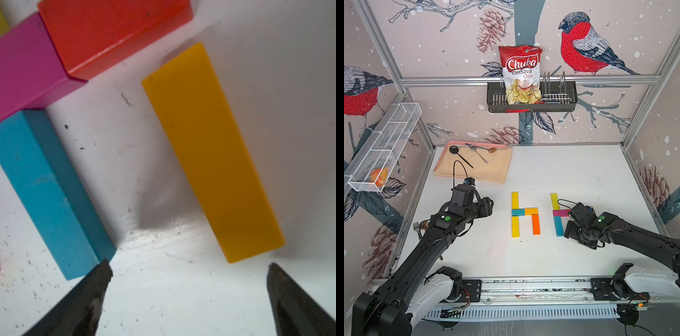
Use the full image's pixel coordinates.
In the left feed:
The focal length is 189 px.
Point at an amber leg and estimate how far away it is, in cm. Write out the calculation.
Location: (211, 151)
Opposite edges: (183, 169), (244, 142)
Span in the image = √((244 − 183)² + (169 − 142)²) = 67 px
Actual span ≈ 2.8 cm
Distance from the camera = focal length × actual span ÷ span in the image = 189 × 2.8 ÷ 67 = 7.9 cm
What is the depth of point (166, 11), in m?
0.07
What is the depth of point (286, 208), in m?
0.10
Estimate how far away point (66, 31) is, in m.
0.08
